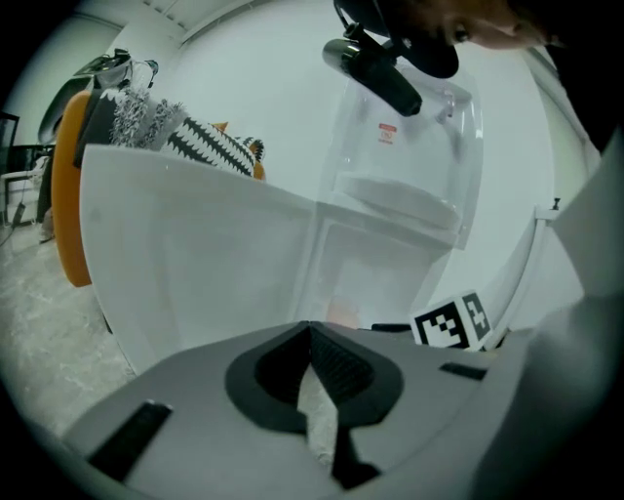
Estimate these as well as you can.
Query: Camera-to-pixel (252,133) range? Roughly is fine. Don't use digits.
Result: twenty-three inches
Query: Camera-to-pixel (282,134) range? Roughly is fine. Don't use digits.
Result: twenty-two inches
Query: Camera-to-pixel (379,135) range? Roughly is fine. Don't use digits.
Result: nine inches
